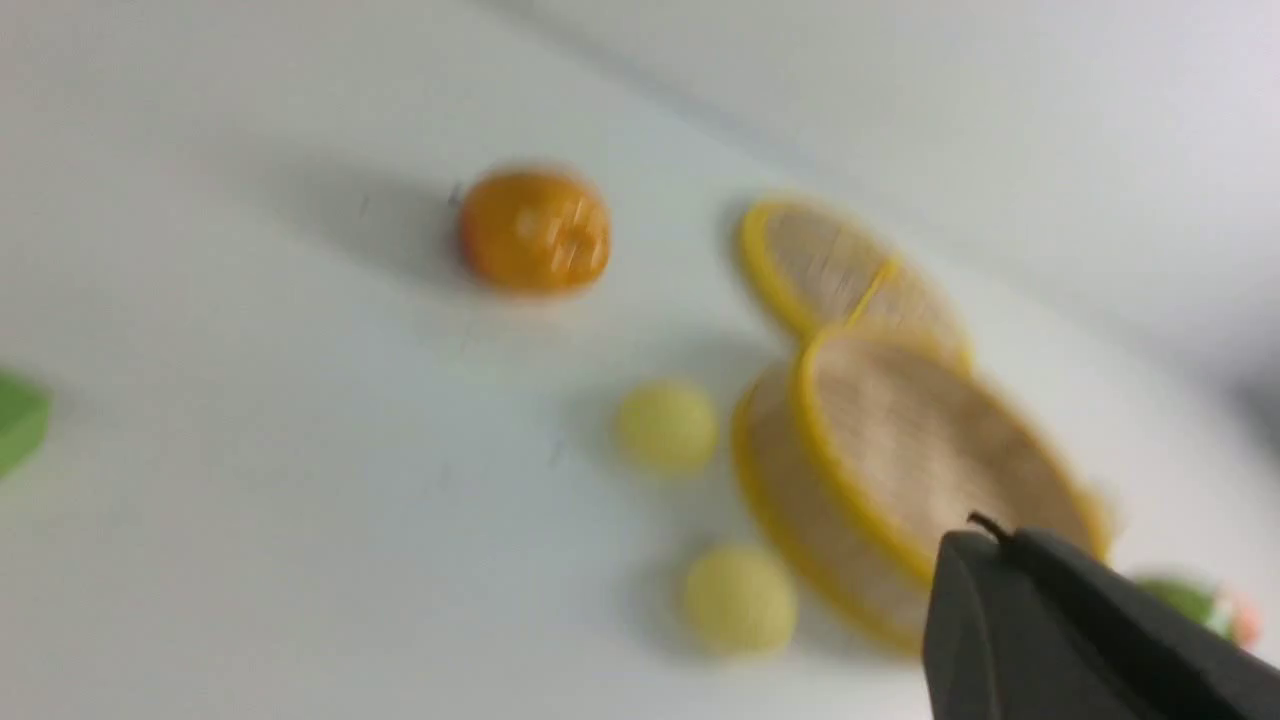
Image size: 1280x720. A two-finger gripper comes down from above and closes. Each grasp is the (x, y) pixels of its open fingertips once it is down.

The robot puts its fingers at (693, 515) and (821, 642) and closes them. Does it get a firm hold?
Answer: No

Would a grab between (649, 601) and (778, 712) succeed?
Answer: No

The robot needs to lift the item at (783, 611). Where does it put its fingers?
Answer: [[675, 550], [780, 680]]

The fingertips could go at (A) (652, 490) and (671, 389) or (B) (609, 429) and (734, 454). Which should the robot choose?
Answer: A

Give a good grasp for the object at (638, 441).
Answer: [[635, 372], [678, 497]]

